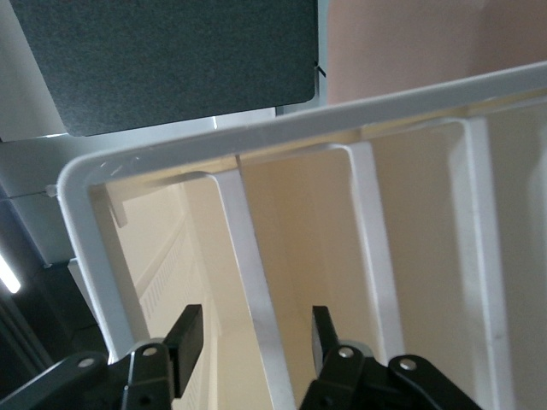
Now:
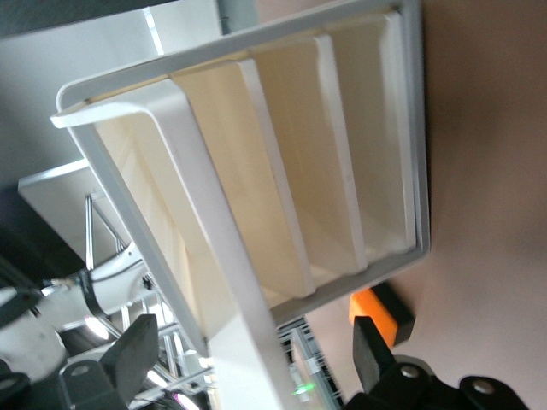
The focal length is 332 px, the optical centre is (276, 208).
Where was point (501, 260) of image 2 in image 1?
out of view
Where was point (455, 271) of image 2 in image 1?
out of view
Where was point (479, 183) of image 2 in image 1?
out of view
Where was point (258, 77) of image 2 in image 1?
[374, 171]
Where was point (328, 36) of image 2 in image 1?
[481, 120]
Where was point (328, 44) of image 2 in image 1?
[480, 132]
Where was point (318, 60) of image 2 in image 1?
[457, 154]
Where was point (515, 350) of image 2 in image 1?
out of view
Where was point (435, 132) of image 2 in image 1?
out of view
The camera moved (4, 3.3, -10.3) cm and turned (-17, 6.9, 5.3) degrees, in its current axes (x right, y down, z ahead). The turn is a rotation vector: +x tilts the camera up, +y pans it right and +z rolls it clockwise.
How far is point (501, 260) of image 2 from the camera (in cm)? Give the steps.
In image 1: out of view, so can't triangulate
Depth by eye ≈ 29.6 cm
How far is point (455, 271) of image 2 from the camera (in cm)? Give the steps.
In image 1: out of view, so can't triangulate
Depth by eye ≈ 36.0 cm
